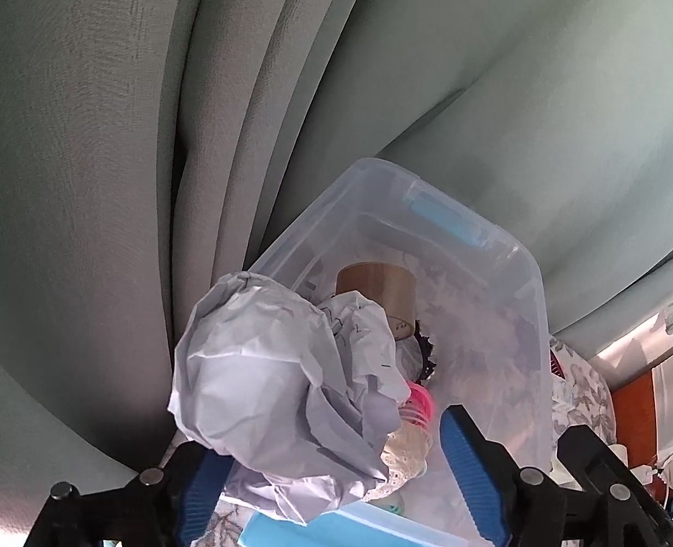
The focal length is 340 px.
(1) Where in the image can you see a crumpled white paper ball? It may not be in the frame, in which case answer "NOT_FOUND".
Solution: x=286, y=395
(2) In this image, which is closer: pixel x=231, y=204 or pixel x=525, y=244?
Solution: Pixel x=231, y=204.
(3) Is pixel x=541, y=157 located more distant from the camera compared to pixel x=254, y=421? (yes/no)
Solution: Yes.
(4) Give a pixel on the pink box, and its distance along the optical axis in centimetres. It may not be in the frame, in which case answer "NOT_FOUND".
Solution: NOT_FOUND
